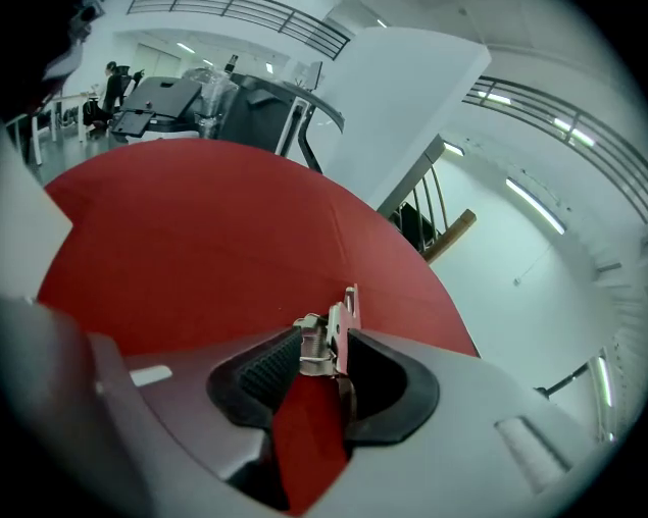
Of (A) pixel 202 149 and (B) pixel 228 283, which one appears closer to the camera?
(B) pixel 228 283

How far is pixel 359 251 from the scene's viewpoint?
31.0 centimetres

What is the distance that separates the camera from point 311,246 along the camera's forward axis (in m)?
0.243

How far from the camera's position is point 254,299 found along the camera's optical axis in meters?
0.143

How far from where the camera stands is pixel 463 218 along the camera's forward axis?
58.05 inches

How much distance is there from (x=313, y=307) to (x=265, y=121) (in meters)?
0.887

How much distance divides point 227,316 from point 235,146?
1.685 ft

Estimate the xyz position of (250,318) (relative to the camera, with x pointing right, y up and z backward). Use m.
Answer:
(-0.067, -0.055, -0.129)

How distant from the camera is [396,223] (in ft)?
7.458

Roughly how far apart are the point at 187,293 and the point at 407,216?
104.30 inches

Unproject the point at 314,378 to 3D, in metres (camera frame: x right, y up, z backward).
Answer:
(-0.008, -0.104, -0.115)

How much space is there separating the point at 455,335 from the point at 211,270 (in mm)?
510

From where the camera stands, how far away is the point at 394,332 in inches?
8.04

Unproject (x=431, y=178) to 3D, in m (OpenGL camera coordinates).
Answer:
(2.042, 1.512, -2.355)

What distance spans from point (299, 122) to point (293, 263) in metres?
0.823

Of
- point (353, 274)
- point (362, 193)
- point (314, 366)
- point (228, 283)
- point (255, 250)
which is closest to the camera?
point (314, 366)

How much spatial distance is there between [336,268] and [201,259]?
0.584 feet

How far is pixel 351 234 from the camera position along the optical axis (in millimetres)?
346

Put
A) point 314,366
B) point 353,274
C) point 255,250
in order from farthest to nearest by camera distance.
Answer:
1. point 353,274
2. point 255,250
3. point 314,366

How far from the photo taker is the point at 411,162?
71.8 cm

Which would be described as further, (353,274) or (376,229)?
(376,229)

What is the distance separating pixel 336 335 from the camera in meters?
0.111

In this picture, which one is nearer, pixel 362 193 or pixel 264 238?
pixel 264 238
